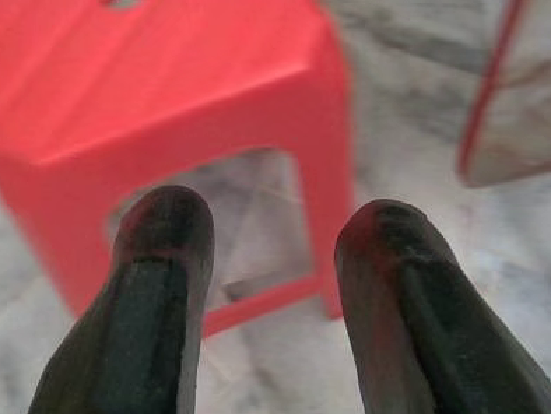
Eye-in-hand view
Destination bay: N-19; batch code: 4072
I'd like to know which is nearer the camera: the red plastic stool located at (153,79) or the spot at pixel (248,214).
the red plastic stool located at (153,79)
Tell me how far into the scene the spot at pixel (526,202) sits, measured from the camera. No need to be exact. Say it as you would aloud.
eighty-two centimetres
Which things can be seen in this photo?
A red piece of plastic furniture, a red-edged object at the right, a marbled floor and two dark gripper fingers are in view.
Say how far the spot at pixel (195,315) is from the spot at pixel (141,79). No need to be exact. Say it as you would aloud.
thirty-three centimetres
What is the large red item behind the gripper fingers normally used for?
Sitting on
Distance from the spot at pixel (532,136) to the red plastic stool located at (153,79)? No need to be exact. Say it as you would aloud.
thirty-two centimetres
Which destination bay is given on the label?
N-19
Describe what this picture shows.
Two dark gripper fingers point toward a red plastic stool standing on a grey and white marbled floor, with part of a red-edged object at the right.
